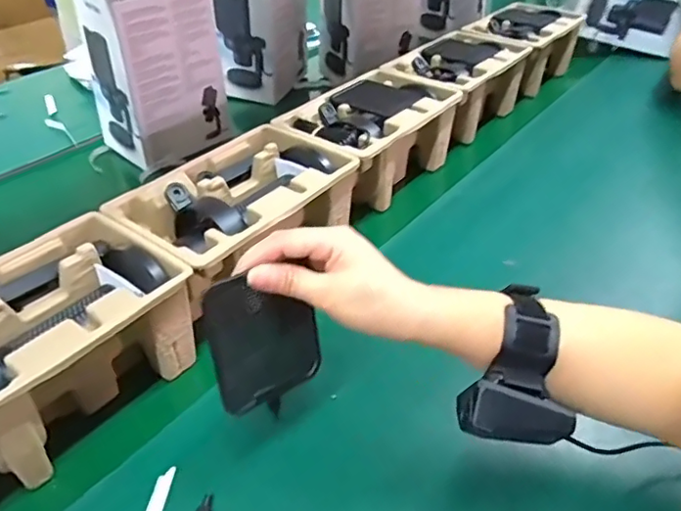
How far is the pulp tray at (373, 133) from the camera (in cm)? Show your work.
Edge pixels: (272, 123), (461, 94)
Physical span ≈ 25.4 cm
Apparent span = √((461 − 272)² + (123 − 94)²) = 191 px
Focal length ≈ 560 px
Depth = focal length × physical span / apparent span = 560 × 25.4 / 191 = 74.5 cm
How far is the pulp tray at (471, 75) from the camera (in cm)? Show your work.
Edge pixels: (432, 40), (506, 115)
Physical span ≈ 16.7 cm
Apparent span = √((506 − 432)² + (115 − 40)²) = 105 px
Depth = focal length × physical span / apparent span = 560 × 16.7 / 105 = 89.1 cm
